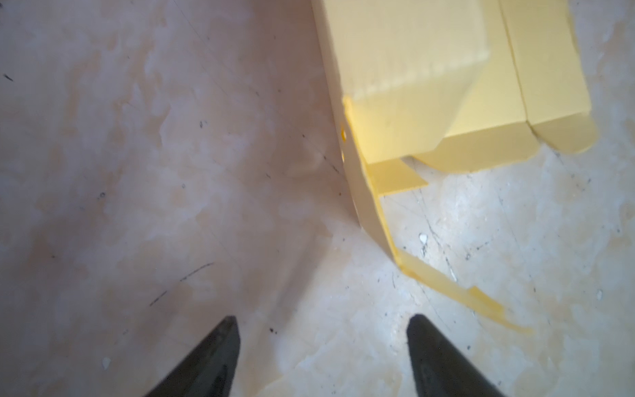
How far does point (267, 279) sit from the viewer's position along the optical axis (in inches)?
6.21

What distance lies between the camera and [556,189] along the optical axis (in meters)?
0.170

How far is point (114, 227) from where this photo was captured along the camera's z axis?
15.6 cm

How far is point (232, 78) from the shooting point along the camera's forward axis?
0.539 feet

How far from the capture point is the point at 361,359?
157mm

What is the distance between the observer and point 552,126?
17.0 cm

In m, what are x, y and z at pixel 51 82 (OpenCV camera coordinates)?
(-0.177, -0.072, 0.159)

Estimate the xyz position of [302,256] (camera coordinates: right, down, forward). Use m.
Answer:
(-0.010, 0.037, 0.160)

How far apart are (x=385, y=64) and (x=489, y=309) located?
18.3 cm

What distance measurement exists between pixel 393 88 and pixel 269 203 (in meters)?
0.116

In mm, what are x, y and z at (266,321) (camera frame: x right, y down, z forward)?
(-34, 77, 156)

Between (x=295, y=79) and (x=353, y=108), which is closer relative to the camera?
(x=353, y=108)

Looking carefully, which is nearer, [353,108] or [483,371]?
[353,108]

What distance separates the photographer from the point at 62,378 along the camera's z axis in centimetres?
15.0

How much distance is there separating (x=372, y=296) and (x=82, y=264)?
0.629 ft

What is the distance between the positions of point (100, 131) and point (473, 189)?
0.264m

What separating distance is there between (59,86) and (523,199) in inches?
13.17

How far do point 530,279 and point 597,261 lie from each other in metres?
0.057

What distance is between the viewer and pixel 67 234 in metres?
0.154

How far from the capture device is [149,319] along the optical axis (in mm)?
154
